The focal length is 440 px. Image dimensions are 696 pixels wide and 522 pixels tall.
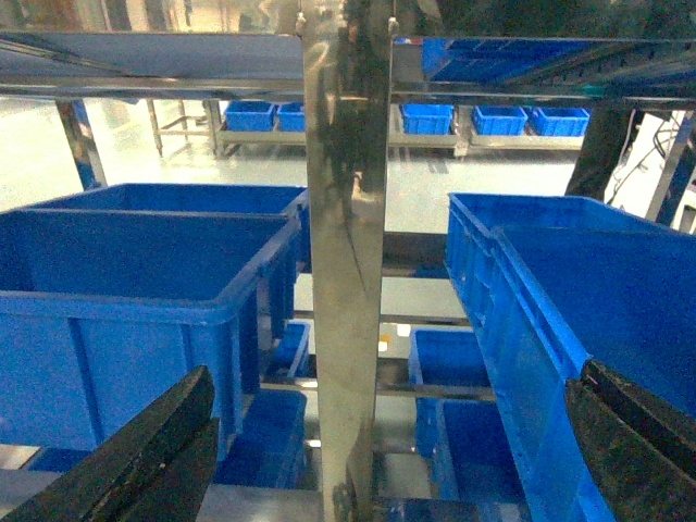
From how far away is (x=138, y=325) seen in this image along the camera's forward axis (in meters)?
0.37

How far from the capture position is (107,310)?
35.5cm

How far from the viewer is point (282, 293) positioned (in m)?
0.61

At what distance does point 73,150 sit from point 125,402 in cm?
77.0

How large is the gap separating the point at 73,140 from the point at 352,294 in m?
0.96

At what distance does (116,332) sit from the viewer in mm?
372

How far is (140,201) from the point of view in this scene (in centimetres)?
101.5

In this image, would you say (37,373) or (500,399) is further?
(500,399)

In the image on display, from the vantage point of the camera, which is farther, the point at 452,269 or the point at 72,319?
the point at 452,269

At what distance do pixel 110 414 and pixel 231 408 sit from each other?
0.11m

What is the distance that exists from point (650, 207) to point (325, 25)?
102.4 cm

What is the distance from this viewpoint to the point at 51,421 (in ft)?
1.37

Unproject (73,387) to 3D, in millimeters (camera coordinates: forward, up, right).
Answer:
(400, -105, -258)

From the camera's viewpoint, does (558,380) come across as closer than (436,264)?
Yes

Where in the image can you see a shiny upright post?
(346, 273)

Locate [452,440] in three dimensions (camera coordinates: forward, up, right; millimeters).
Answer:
(878, -337, 190)

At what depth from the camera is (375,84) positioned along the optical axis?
7.15 inches

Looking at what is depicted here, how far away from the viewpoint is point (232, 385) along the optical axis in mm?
420
